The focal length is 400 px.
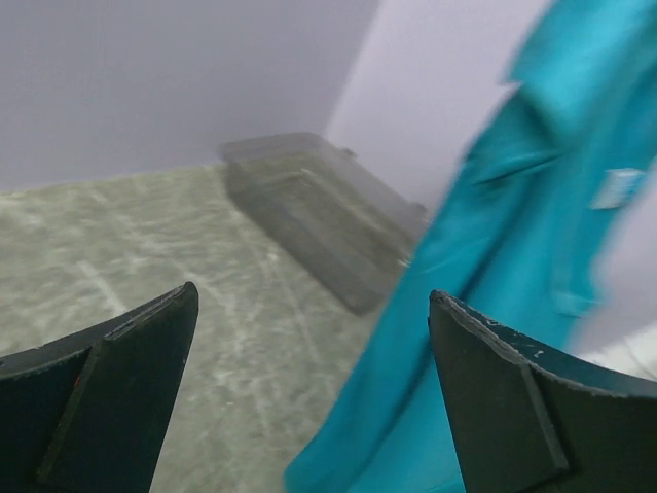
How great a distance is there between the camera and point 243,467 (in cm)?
43.4

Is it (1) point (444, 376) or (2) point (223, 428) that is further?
(2) point (223, 428)

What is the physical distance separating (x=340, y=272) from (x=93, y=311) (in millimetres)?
374

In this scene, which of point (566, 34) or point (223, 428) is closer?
point (566, 34)

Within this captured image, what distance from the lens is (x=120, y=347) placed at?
95 millimetres

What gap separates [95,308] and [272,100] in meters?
0.550

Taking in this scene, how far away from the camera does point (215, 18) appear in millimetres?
639

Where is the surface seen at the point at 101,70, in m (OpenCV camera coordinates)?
(-0.325, -0.252, 0.571)

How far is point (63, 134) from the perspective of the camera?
0.591 meters

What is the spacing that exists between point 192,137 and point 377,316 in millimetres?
481

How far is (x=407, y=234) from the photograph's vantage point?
92.0 centimetres

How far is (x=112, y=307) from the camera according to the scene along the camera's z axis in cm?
51.2

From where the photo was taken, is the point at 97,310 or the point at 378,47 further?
the point at 378,47

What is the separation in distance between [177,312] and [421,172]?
861mm

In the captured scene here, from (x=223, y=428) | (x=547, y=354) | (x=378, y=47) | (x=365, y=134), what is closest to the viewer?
(x=547, y=354)

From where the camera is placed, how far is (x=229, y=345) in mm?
540

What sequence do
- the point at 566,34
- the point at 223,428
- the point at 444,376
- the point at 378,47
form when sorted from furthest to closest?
the point at 378,47 → the point at 223,428 → the point at 566,34 → the point at 444,376

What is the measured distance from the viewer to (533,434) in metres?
0.072

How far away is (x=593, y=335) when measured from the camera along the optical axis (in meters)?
0.786

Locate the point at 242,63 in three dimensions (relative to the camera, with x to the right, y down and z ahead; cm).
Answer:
(-15.7, -33.3, 73.1)

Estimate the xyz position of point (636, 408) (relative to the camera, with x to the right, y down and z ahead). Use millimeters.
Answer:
(38, 20, 48)

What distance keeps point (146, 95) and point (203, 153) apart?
7.16 inches

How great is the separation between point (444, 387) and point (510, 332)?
0.118ft
